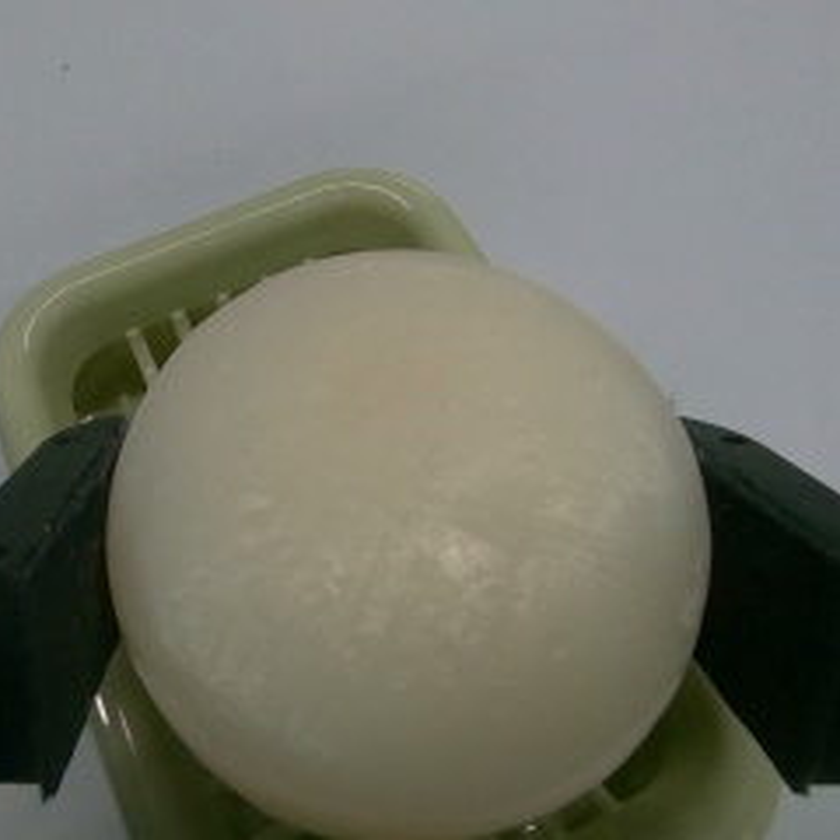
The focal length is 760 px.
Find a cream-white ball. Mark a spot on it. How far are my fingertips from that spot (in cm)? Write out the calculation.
Where the fingertips would meet: pixel (373, 470), depth ≈ 11.4 cm
Cream-white ball: pixel (407, 533), depth ≈ 6.9 cm
Ahead = object depth - fingertip depth = 6.9 - 11.4 = -4.5 cm
Right of the fingertips ≈ -0.1 cm
Down from the fingertips ≈ 0.3 cm
Total distance = sqrt(ahead^2 + right^2 + down^2) = sqrt((-4.5)^2 + (-0.1)^2 + 0.3^2) = 4.5 cm
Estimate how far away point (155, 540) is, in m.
0.074
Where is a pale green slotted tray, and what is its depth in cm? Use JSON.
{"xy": [103, 320], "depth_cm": 13.2}
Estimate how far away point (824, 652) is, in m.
0.069
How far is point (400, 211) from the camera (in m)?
0.134
